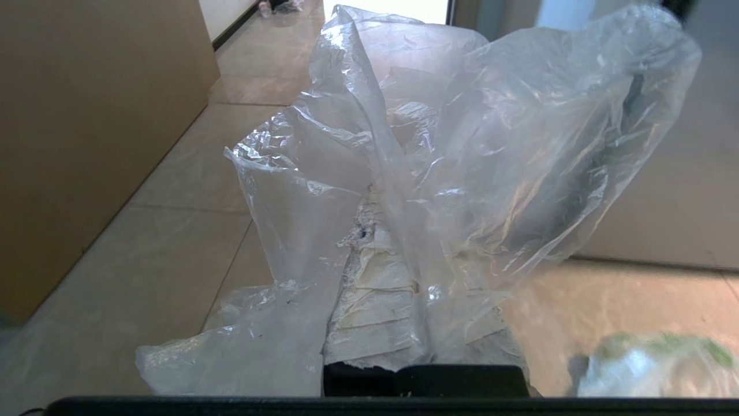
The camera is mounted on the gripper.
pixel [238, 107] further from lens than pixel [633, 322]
Yes
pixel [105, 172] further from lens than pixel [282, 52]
No
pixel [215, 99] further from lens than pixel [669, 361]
Yes
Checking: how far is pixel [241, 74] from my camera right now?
1.71 metres
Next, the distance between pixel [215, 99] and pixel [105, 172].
0.65 metres
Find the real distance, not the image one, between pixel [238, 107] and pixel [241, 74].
0.31 metres
